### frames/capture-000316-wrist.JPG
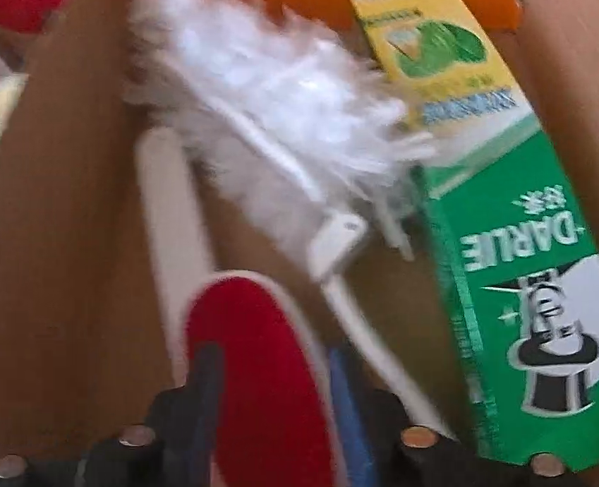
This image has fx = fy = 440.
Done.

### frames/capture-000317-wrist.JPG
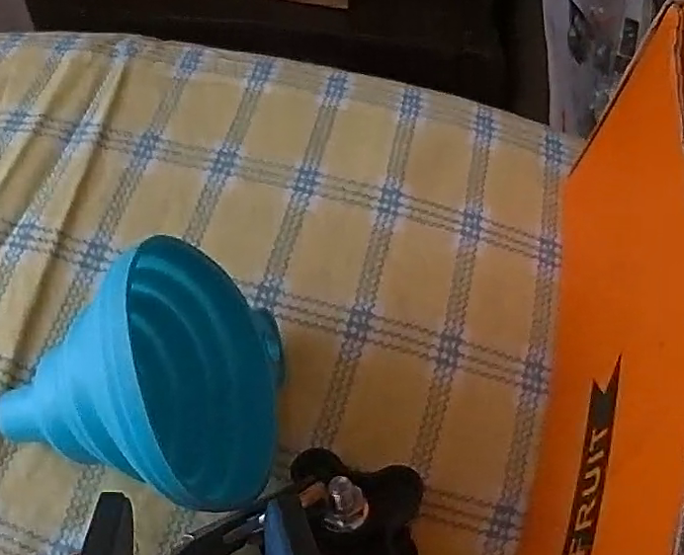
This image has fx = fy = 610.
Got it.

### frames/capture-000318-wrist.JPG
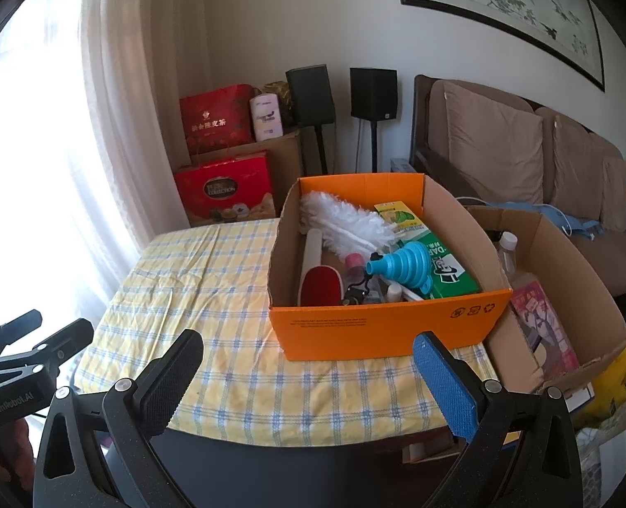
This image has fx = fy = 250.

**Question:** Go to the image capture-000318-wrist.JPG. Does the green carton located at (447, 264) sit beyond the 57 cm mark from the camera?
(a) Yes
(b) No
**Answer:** b

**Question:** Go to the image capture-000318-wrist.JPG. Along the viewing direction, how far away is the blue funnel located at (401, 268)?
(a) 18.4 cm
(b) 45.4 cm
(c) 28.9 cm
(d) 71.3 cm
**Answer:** c

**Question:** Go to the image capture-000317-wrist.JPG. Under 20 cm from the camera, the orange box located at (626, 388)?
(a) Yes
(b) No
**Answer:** a

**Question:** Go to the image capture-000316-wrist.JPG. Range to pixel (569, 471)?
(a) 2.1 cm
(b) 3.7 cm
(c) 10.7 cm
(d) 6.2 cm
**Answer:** d

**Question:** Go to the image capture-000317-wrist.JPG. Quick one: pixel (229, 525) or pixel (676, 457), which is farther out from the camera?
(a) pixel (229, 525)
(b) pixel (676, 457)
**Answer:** a

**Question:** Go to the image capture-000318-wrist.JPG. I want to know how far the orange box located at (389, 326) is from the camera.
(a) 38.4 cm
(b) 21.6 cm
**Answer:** b

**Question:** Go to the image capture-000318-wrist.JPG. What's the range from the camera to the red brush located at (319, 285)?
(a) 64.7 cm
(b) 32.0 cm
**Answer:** b

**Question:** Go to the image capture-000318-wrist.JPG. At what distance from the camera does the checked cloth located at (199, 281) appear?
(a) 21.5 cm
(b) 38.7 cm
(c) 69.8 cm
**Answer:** b

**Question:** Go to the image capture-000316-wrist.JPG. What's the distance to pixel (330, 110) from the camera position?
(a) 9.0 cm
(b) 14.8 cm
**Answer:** b

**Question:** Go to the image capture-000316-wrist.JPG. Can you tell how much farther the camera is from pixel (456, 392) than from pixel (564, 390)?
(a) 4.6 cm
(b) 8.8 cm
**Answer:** a

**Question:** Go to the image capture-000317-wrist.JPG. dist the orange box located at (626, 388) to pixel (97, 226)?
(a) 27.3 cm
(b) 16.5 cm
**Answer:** b

